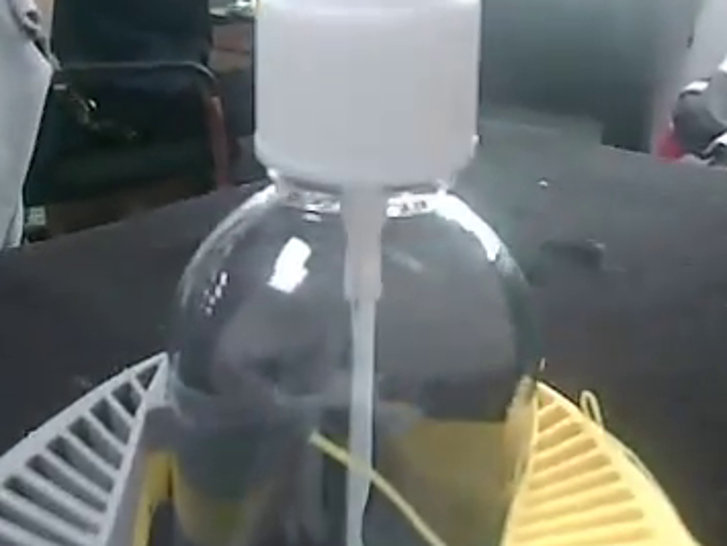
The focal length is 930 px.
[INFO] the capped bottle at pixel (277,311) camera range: 10.1cm
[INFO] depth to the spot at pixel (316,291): 9.9cm
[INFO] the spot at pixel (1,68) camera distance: 152.4cm
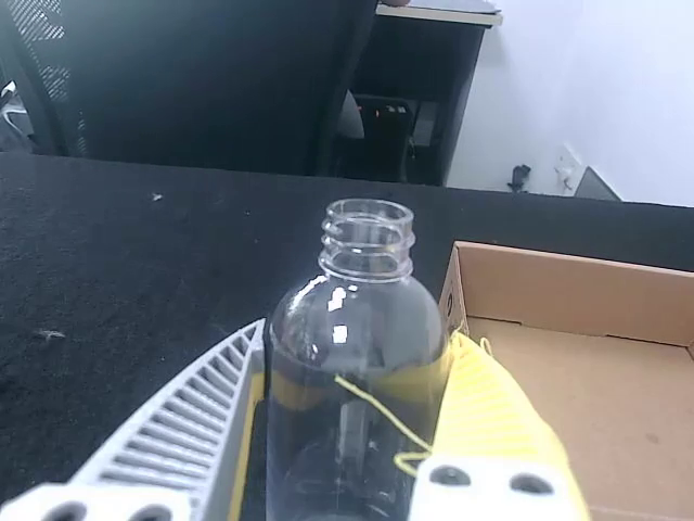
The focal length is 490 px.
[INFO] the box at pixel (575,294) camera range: 28.6cm
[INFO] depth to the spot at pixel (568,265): 27.2cm
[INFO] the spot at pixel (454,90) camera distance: 189.3cm
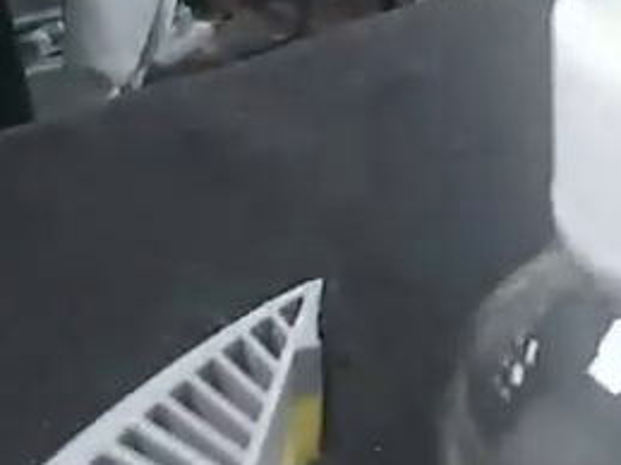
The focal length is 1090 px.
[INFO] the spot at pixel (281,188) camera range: 27.6cm
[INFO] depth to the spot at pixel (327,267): 24.6cm
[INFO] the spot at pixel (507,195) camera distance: 26.4cm
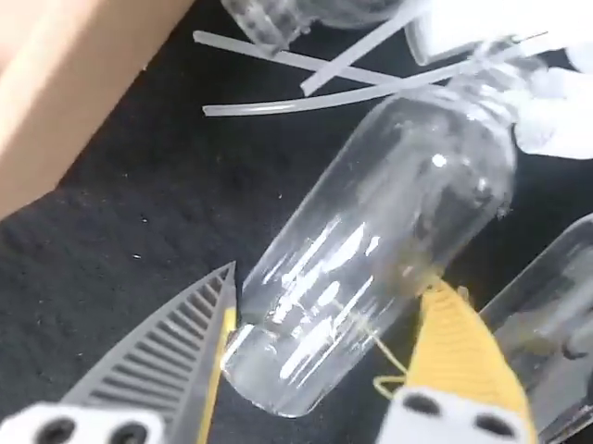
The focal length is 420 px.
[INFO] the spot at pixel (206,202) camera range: 14.6cm
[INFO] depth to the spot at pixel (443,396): 7.8cm
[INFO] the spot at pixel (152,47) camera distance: 12.6cm
